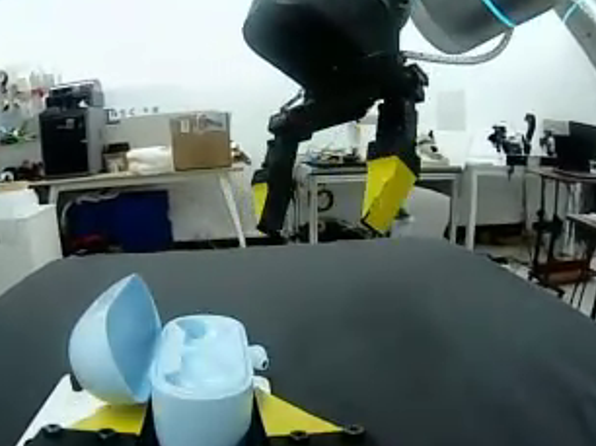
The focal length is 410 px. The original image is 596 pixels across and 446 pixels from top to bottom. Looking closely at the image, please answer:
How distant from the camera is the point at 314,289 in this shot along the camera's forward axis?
0.485 metres

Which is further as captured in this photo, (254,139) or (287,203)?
(254,139)

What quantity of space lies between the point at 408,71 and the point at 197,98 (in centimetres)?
287.5

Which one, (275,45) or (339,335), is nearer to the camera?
(275,45)

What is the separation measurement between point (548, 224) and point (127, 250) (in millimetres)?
2946

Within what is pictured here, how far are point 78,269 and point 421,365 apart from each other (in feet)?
1.601

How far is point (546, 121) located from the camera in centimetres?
317.2

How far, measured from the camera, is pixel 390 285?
496mm

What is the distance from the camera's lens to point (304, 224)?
8.585ft

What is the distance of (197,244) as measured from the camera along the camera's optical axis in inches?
121.97

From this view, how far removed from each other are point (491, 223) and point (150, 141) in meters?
2.912

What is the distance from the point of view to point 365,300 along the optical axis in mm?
450

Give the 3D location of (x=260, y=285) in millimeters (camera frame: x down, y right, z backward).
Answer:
(76, -46, -497)

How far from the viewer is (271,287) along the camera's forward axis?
19.40 inches

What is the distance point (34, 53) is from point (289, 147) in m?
3.346

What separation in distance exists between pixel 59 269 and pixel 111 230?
227.3 centimetres

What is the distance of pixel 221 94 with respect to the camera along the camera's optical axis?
9.505 ft

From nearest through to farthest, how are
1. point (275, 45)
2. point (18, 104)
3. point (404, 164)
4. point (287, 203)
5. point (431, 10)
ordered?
point (404, 164)
point (275, 45)
point (287, 203)
point (431, 10)
point (18, 104)

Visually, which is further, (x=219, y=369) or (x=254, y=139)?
(x=254, y=139)

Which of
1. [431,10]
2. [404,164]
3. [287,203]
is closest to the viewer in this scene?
[404,164]

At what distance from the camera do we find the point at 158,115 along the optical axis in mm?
2765

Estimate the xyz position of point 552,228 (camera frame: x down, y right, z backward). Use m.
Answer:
(0.022, 1.727, -2.382)

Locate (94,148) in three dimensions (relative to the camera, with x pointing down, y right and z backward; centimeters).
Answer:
(-49.9, -130.4, -241.3)
